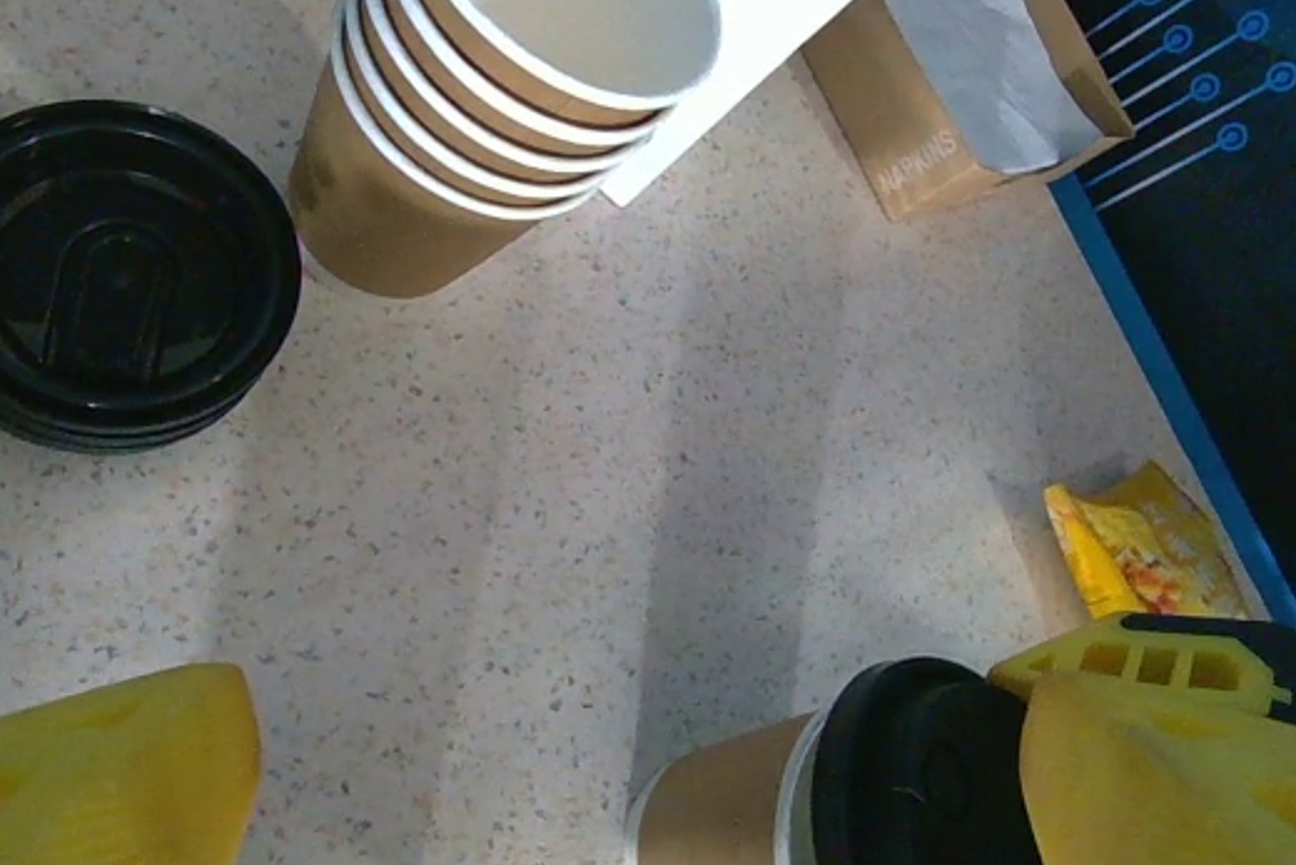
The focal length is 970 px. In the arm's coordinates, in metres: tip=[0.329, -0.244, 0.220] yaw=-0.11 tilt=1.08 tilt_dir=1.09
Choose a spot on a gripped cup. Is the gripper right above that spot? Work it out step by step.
Gripped cup: at (786, 853)
Spot straight below the gripper: (180, 816)
Error right in the image ≈ 0.119 m
Error up in the image ≈ -0.006 m
Image right, in the arm's axes = (cos(yaw), sin(yaw)) = (cos(-0.11), sin(-0.11)) = (0.994, -0.110)
Image up, in the arm's axes = (-sin(yaw), cos(yaw)) = (0.110, 0.994)
Move = error right × image right + error up × image up = 0.119 × (0.994, -0.110) + (-0.006) × (0.110, 0.994) = (0.118, -0.019) m
Goal = tip + move = (0.329, -0.244) + (0.118, -0.019) = (0.447, -0.263) m
Length of the move = √(0.118² + (-0.019)²) = 0.120 m
Lined up (within 0.02 m)? 0.120 ≥ 0.02, so no
